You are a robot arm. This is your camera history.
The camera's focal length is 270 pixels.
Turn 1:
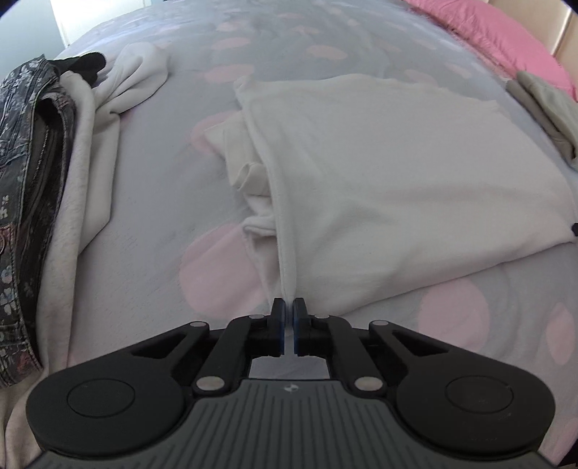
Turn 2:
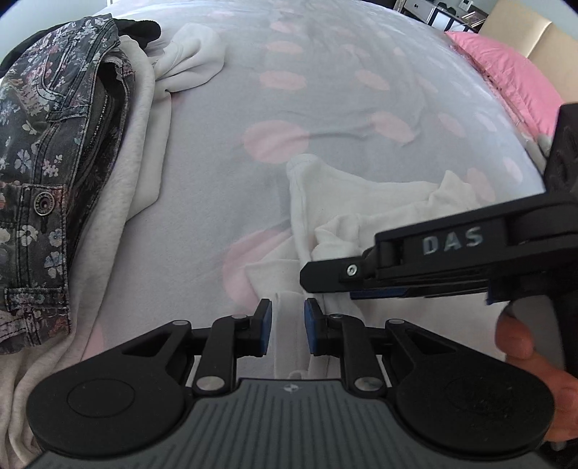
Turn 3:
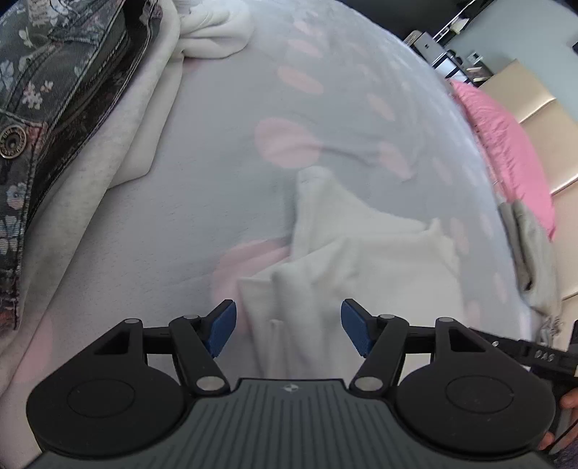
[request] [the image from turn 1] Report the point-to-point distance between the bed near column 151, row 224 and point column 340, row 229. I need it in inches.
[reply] 5.8 in
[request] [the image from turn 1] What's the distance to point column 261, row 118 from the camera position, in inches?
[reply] 9.0 in
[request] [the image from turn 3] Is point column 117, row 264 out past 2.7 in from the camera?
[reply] yes
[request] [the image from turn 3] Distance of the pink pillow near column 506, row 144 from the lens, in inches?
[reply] 29.2 in
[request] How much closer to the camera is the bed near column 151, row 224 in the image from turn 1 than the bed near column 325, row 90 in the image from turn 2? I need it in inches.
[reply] 6.3 in
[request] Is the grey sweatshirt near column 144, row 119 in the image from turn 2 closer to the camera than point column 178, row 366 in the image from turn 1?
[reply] no
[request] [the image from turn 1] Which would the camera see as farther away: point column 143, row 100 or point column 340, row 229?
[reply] point column 143, row 100
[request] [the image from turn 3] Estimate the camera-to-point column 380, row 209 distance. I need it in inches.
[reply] 11.5 in
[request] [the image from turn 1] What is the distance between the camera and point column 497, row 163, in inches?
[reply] 9.7 in
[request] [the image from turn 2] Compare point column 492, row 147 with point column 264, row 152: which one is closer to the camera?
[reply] point column 264, row 152
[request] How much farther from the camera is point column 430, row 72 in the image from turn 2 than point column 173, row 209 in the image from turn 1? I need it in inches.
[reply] 13.0 in
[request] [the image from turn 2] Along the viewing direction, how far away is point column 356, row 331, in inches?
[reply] 3.6 in
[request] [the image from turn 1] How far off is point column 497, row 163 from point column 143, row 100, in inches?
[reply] 17.9 in
